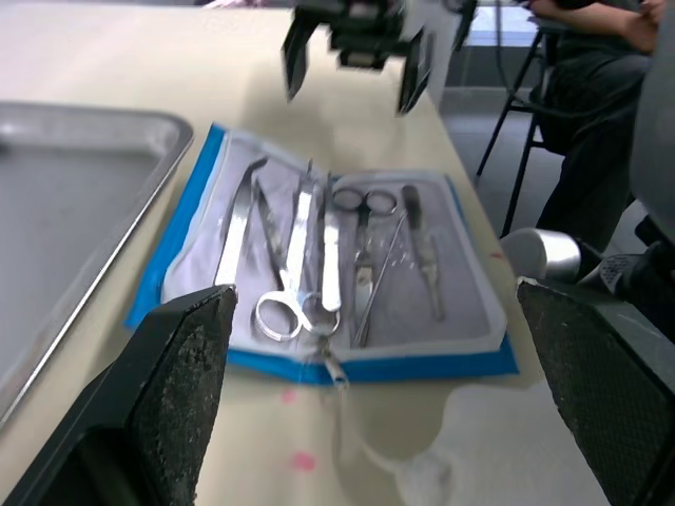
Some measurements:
- more distant: the spot at (111, 313) or the spot at (303, 22): the spot at (303, 22)
- distant one of the spot at (374, 305), the spot at (558, 376): the spot at (374, 305)
- the spot at (154, 294) range from camera: 19cm
- far object the spot at (272, 267) vs the spot at (609, 412): the spot at (272, 267)
- real distance the spot at (111, 313) to the spot at (272, 267): 9cm
